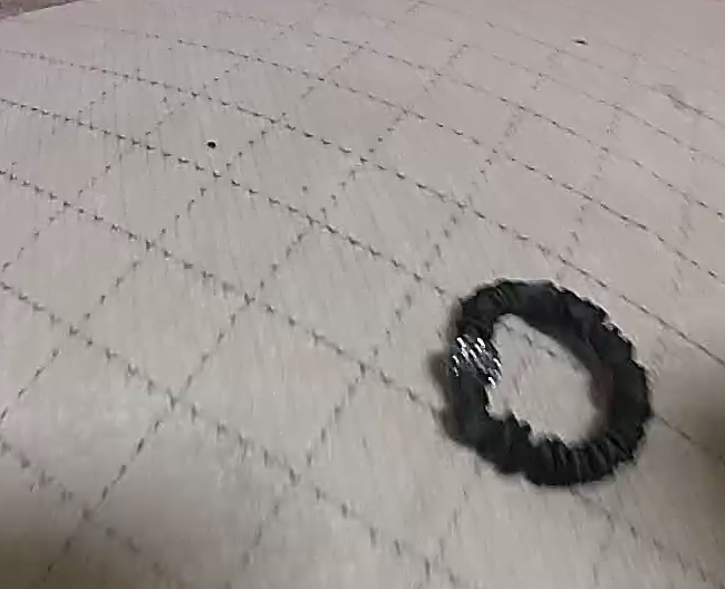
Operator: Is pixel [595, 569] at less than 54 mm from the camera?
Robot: No
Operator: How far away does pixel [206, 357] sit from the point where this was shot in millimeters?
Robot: About 161 mm
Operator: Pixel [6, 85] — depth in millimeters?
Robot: About 252 mm
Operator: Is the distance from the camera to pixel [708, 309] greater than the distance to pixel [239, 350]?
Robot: Yes
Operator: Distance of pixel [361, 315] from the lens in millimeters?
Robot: About 173 mm
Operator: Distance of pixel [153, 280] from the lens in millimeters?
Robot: About 176 mm
